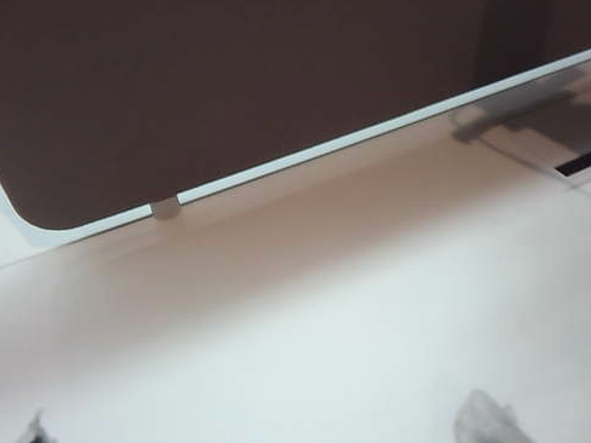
Where along the depth axis is the tabletop located at (277, 356), counting from the camera? In meters, please. Digits only. -> 0.36
Which would the camera see as farther away: the spot at pixel (296, 421) or the spot at pixel (416, 120)? -> spot at pixel (416, 120)
Distance to the spot at pixel (389, 15) exceeds distance to the spot at pixel (411, 357) by how much? In meters, please. Digits only. -> 0.08
need distance the spot at pixel (416, 120) to the tabletop located at (277, 356)
In meters, please. Digits only. -> 0.30
